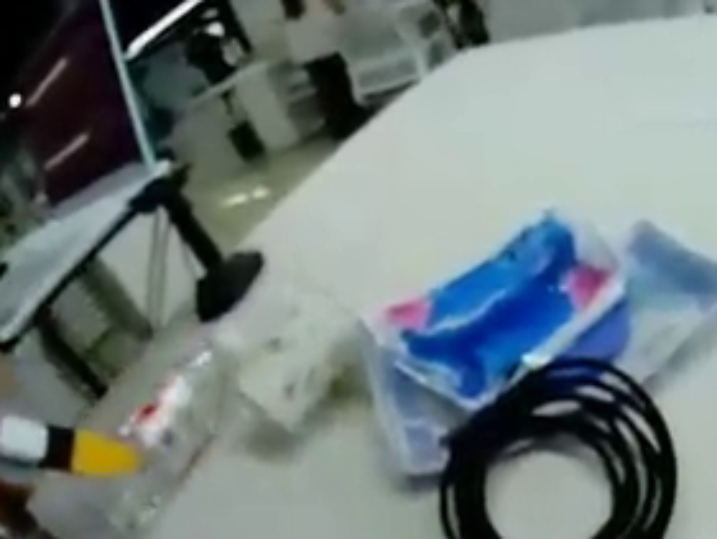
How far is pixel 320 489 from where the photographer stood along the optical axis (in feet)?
0.945

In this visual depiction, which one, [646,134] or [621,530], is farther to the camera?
[646,134]

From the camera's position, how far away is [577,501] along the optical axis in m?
0.209

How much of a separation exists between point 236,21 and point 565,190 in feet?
15.918

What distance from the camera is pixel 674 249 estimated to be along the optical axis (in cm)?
27.6

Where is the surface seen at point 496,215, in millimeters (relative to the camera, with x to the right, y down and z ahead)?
(117, -48, 455)

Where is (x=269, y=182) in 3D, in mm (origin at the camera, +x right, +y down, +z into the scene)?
(-647, -638, 3872)

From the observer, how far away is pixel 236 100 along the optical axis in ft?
14.834

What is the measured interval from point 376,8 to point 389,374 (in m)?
3.254

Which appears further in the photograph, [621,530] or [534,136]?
[534,136]

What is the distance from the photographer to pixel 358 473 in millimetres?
286

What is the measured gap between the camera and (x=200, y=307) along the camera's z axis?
1.796 ft

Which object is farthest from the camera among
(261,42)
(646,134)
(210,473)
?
(261,42)

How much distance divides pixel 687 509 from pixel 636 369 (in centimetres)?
8.2

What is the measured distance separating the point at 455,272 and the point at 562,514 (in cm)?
22.8

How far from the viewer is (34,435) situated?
0.265m

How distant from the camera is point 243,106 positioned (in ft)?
14.626

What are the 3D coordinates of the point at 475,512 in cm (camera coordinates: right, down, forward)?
(5.0, 10.5, 21.5)

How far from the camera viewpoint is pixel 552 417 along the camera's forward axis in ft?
0.783

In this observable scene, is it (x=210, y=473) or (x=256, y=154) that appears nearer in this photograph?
(x=210, y=473)

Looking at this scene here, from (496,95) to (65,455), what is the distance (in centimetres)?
72.2

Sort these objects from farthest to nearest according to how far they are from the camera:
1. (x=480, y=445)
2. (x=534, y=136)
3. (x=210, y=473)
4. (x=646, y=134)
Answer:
(x=534, y=136), (x=646, y=134), (x=210, y=473), (x=480, y=445)

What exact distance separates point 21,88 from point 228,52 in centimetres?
429.5
